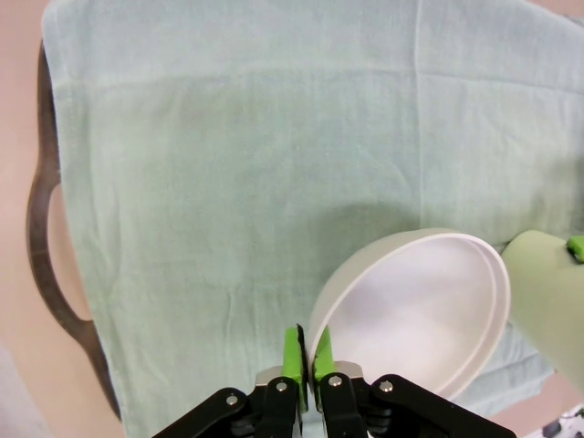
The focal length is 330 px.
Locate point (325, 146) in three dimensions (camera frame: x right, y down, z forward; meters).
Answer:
(0.021, -0.042, 0.171)

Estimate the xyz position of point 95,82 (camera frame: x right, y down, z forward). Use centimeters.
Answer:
(-10.0, -7.5, 14.2)

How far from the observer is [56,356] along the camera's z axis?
0.178 m

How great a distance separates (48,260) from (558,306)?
308mm

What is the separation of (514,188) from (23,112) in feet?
1.059

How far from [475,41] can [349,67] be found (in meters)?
0.096

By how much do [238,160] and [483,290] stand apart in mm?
153

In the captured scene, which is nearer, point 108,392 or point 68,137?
point 68,137

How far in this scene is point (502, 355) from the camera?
238 mm

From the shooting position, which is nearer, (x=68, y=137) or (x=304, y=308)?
(x=68, y=137)

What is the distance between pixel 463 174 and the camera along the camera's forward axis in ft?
0.618

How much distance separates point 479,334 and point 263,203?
15.1 centimetres

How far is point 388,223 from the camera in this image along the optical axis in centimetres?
18.9

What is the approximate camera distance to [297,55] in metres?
0.156

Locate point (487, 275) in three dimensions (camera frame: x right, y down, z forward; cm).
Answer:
(11.1, 2.7, 15.8)

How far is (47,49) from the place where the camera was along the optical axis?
0.131 m

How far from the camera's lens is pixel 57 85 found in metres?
0.138

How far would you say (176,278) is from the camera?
17.8 cm

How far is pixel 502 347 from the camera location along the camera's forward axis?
9.26 inches

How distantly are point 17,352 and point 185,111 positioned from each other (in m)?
0.209
